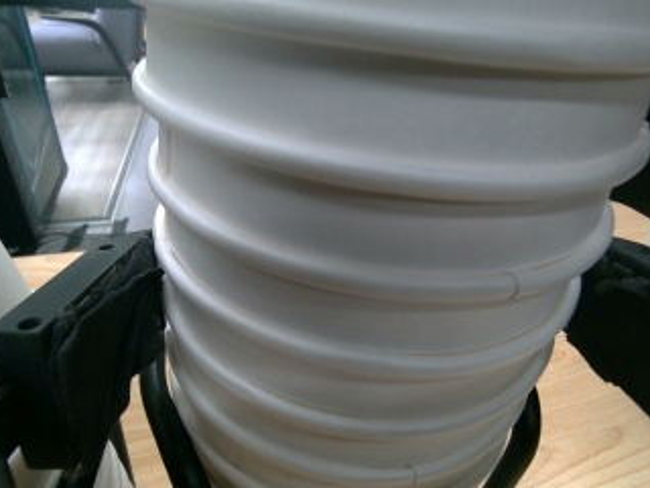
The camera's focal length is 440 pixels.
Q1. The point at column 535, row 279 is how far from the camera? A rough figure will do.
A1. 6 cm

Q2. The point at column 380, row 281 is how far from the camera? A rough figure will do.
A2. 5 cm

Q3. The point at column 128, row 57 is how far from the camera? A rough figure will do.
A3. 305 cm

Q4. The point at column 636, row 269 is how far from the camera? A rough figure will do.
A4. 8 cm

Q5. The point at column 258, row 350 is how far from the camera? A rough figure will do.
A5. 6 cm

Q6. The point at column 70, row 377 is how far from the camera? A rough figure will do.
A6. 6 cm

